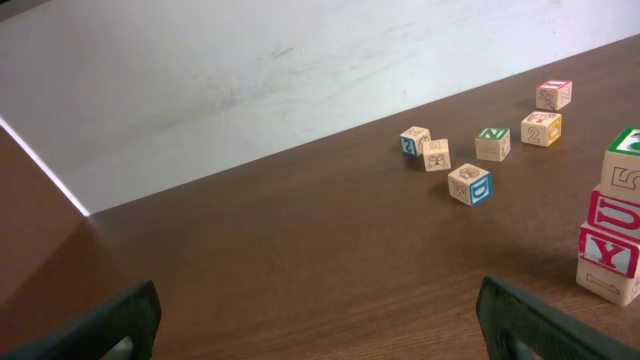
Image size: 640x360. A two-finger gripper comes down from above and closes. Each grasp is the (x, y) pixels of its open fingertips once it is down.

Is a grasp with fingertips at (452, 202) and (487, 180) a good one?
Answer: Yes

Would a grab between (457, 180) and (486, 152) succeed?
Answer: No

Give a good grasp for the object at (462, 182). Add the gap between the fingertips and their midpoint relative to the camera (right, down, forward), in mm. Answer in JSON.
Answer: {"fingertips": [[450, 209], [500, 179]], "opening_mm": 71, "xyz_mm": [166, 14, 346]}

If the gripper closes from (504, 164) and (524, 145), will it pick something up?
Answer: No

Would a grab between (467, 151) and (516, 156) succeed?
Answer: Yes

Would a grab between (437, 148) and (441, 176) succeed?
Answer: Yes

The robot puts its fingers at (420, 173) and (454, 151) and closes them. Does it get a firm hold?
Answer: Yes

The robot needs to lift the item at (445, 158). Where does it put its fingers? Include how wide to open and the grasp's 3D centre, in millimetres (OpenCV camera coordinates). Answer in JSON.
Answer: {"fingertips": [[418, 164], [459, 159]], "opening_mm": 51, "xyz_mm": [151, -25, 420]}

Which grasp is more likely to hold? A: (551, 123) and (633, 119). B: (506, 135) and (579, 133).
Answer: B

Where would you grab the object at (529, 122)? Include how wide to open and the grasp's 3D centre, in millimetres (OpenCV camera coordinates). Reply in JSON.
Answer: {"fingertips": [[515, 132], [569, 139]], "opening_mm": 60, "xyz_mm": [269, -56, 395]}

